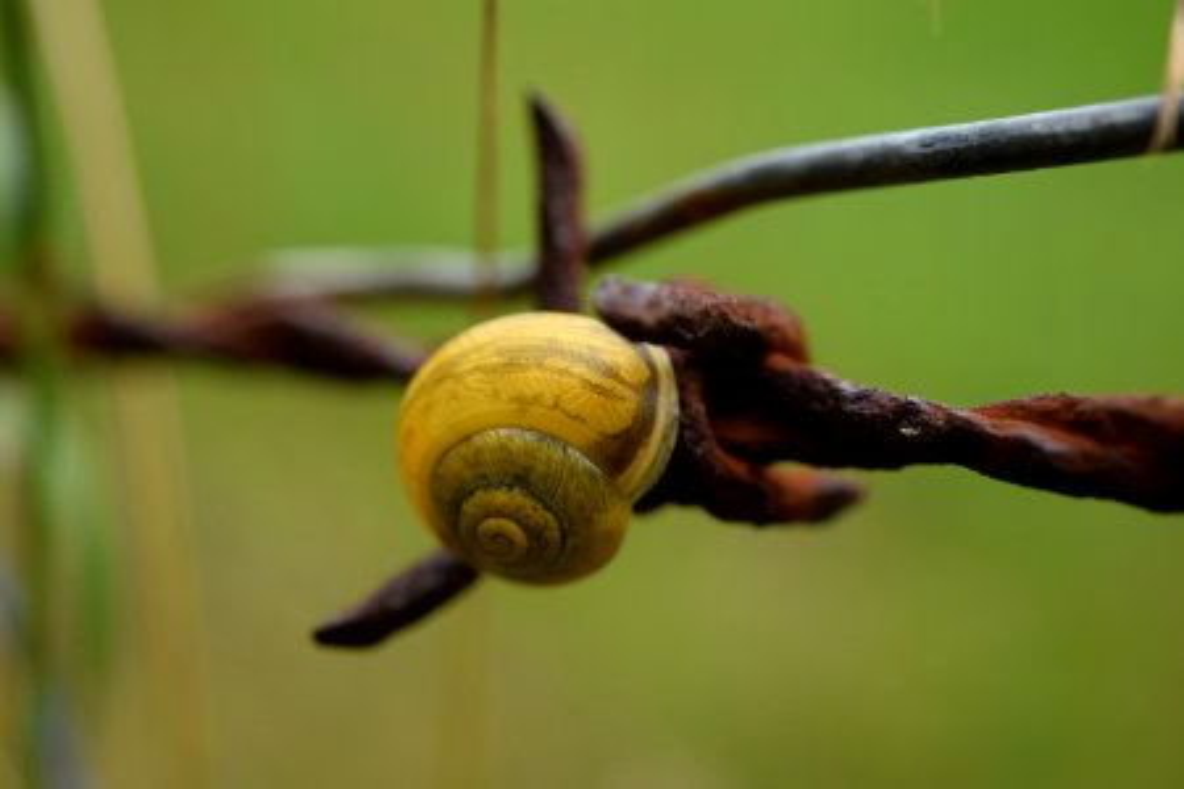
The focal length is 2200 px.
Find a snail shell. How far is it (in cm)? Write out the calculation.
Location: (535, 443)
Edge pixels: (427, 524), (664, 351)
Span in the image = √((664 − 427)² + (524 − 351)²) = 293 px
True span ≈ 2.0 cm
Depth = focal length × true span ÷ span in the image = 2200 × 2.0 ÷ 293 = 15.0 cm
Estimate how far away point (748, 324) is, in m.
0.147
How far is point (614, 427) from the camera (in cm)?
14.8
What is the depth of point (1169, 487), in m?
0.131
